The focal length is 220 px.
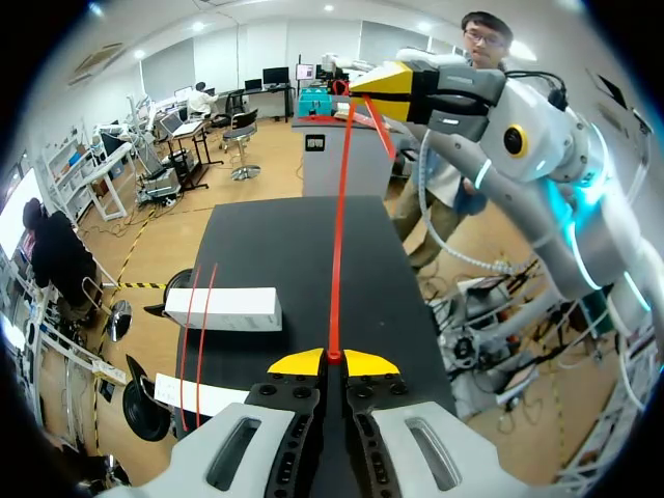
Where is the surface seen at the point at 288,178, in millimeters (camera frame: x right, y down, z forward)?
(-553, -894, 2386)

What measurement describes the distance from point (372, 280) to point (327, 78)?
14.017ft

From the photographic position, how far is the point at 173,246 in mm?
1608

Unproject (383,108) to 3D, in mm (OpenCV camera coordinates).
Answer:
(36, -116, 141)

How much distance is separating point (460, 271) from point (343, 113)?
65.83 inches

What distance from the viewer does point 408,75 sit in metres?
0.111

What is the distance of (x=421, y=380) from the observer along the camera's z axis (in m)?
0.448

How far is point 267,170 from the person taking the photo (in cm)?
247.2

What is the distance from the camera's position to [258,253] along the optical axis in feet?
2.148

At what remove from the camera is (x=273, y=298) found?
0.444 m

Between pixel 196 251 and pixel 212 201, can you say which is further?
pixel 212 201

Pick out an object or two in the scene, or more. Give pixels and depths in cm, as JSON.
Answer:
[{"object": "table", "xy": [281, 244], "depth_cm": 68.6}]

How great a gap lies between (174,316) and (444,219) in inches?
47.79

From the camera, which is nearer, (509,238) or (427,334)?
(427,334)

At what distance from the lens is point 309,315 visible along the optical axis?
0.543 meters

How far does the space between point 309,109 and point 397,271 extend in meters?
1.605

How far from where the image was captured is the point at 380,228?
768 mm

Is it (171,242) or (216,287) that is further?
(171,242)
